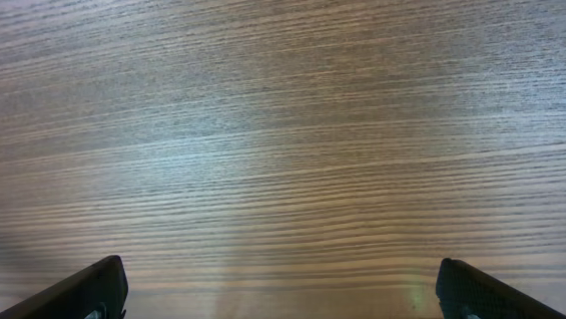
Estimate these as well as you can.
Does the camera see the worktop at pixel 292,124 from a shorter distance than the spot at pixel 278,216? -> yes
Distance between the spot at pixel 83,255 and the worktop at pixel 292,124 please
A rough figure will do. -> 10 inches
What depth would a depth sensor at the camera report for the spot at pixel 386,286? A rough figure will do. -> 12 inches
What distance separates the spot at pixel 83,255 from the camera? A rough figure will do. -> 12 inches
